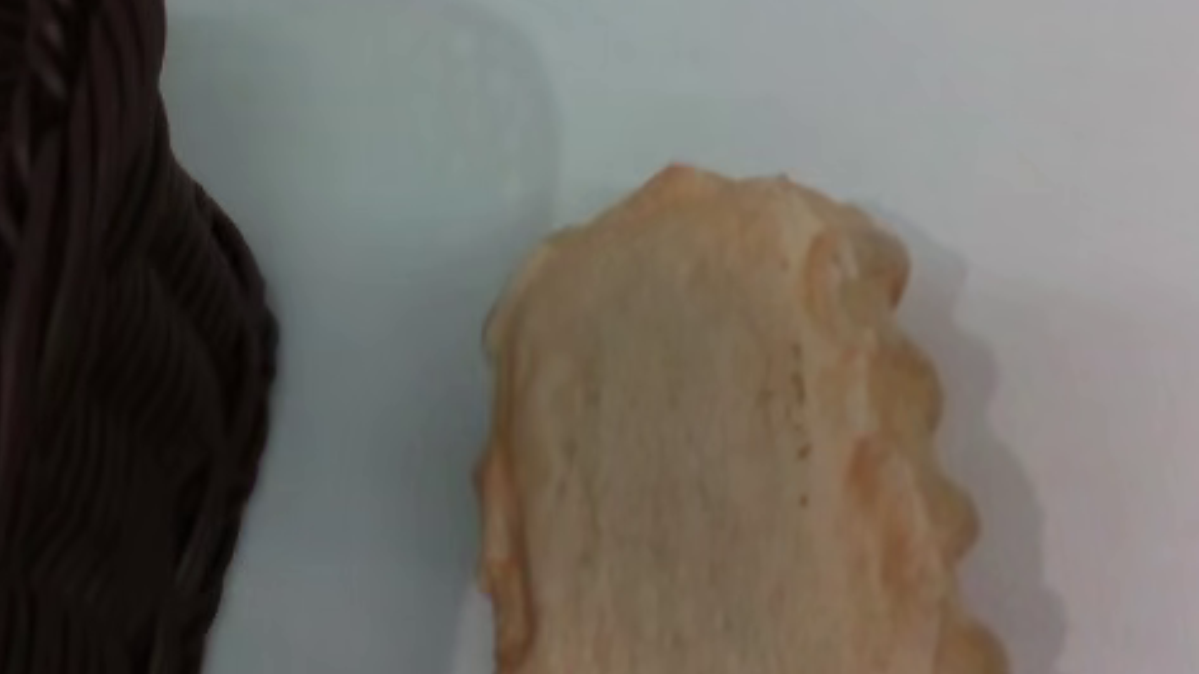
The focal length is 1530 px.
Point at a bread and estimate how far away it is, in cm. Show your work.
Location: (728, 533)
Endpoints: (482, 461), (934, 461)
Span in the image = 934 - 482 = 452 px
True span: about 5.9 cm
Depth = focal length * true span / span in the image = 1530 * 5.9 / 452 = 20.0 cm
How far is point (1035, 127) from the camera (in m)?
0.243
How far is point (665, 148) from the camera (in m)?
0.267
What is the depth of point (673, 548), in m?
0.190
